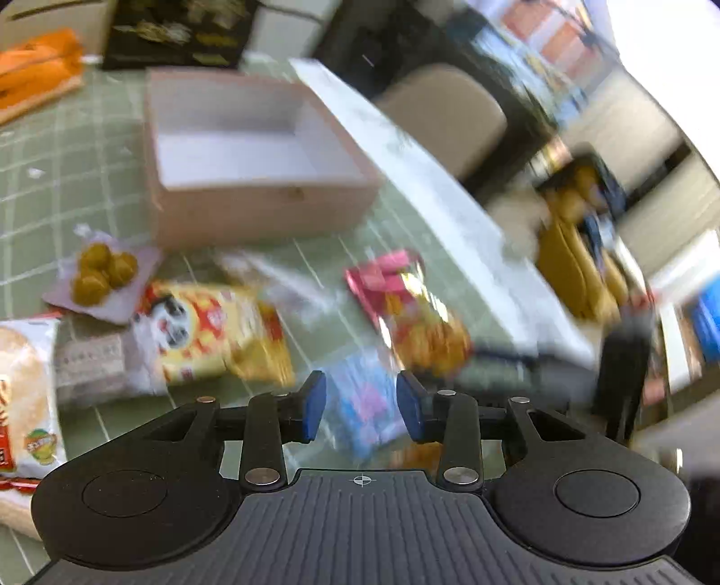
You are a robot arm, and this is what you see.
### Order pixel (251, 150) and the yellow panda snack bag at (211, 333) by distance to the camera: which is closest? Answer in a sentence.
The yellow panda snack bag at (211, 333) is closer to the camera.

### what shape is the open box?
rectangular

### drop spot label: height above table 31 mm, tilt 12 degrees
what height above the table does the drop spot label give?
the label gives a height of 31 mm above the table.

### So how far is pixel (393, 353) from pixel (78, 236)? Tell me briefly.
Close to 266 millimeters.

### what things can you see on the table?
an open box, several snack packets, and some small round brownish things on a pinkish wrapper

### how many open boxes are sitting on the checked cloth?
just one

